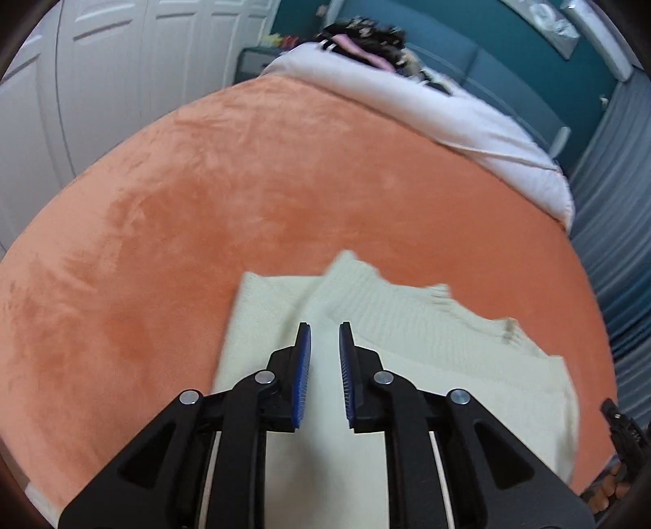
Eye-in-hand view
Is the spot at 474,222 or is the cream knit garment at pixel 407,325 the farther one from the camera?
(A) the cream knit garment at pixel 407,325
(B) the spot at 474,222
B
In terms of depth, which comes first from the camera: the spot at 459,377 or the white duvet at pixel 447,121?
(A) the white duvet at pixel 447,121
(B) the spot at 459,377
B
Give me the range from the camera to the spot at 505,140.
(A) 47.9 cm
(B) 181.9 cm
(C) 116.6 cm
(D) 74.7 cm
D
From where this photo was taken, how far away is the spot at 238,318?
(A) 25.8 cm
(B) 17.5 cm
B
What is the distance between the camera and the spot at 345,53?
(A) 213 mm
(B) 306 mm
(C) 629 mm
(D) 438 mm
C
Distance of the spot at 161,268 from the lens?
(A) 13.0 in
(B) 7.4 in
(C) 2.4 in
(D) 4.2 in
B
